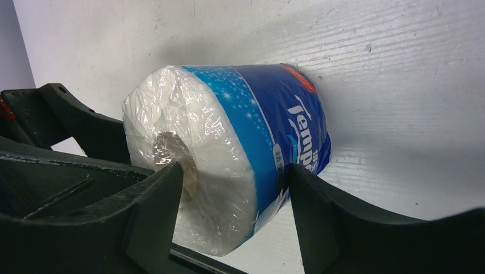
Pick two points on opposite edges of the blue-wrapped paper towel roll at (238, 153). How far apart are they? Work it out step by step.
True span ≈ 8.6 cm
Endpoints: (192, 66), (272, 216)
Span in pixels = √((272 − 192)² + (216 − 66)²) = 170 px
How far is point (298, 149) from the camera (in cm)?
13.7
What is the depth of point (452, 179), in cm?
15.4
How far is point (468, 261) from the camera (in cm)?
3.7
